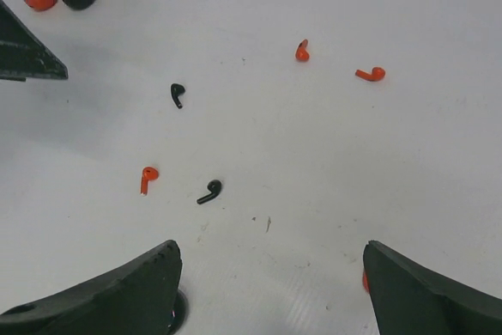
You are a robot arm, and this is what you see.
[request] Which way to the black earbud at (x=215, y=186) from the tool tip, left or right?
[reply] The answer is left.
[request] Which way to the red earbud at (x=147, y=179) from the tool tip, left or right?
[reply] The answer is left.
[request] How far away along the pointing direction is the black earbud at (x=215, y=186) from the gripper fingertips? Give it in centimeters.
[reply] 16.0 cm more.
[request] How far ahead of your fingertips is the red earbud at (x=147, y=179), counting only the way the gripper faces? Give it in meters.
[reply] 0.178 m forward.
